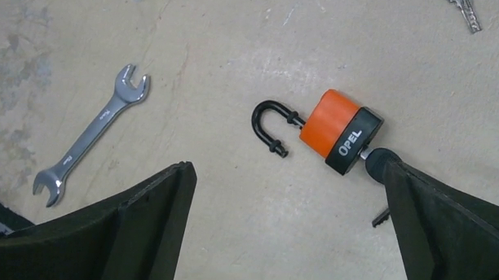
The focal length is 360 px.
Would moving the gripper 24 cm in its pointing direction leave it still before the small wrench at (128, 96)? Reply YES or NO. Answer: NO
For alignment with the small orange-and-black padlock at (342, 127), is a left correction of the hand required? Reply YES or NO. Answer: NO
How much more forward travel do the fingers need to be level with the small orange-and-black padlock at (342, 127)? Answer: 6.3 cm
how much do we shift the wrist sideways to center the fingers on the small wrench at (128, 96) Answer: 14.2 cm left
